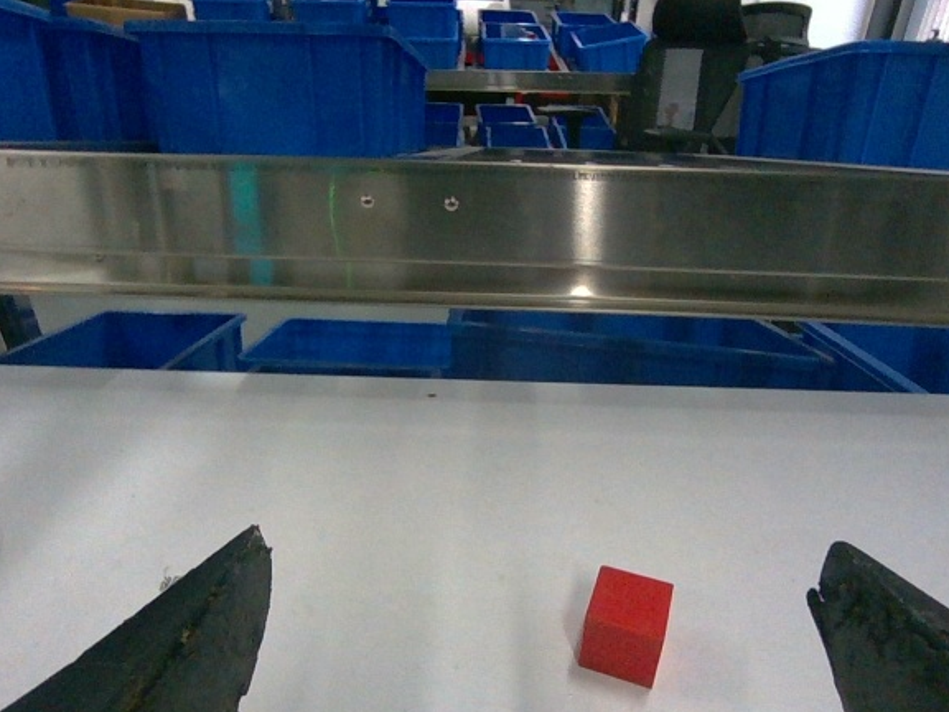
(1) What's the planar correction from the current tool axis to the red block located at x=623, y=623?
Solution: Right 5.1 cm; down 15.8 cm.
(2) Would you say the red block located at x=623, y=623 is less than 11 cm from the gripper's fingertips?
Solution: No.
